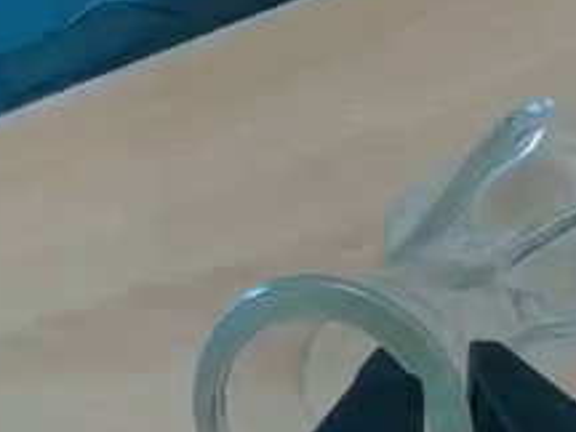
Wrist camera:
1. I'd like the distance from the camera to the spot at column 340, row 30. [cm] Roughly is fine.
around 28 centimeters
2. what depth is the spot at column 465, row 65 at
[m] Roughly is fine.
around 0.26 meters
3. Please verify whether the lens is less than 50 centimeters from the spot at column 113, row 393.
yep
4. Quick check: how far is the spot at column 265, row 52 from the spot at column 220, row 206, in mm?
around 54 millimeters
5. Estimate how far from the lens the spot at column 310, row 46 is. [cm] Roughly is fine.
around 28 centimeters
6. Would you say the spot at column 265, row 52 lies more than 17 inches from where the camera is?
nope
